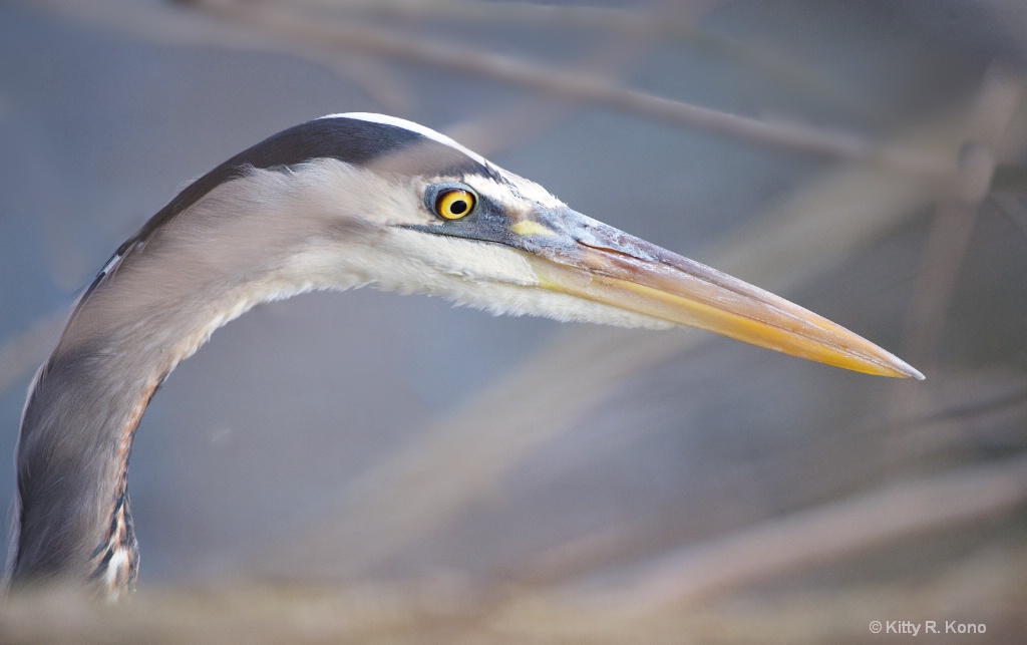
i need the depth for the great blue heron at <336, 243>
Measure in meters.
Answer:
Approximately 0.40 meters.
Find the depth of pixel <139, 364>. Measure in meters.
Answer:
I'd estimate 0.39 meters.
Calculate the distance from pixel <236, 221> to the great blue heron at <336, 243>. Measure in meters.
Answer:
Looks like 0.04 meters.
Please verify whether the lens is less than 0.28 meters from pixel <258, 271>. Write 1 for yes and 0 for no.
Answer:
0
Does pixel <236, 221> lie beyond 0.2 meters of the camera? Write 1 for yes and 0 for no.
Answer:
1
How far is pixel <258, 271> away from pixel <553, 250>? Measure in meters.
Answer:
Around 0.11 meters.
